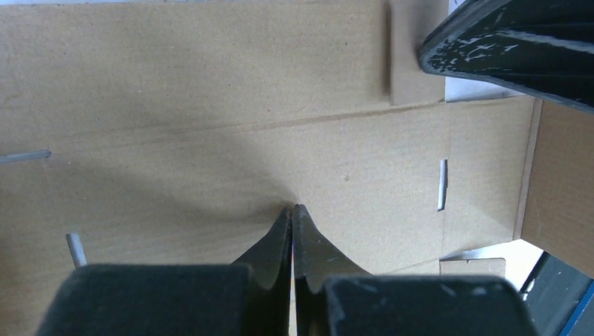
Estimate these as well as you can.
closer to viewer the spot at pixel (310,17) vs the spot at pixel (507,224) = spot at pixel (310,17)
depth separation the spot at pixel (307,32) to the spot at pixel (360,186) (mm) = 27
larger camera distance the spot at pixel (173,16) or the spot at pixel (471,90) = spot at pixel (471,90)
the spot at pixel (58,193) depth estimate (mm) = 118
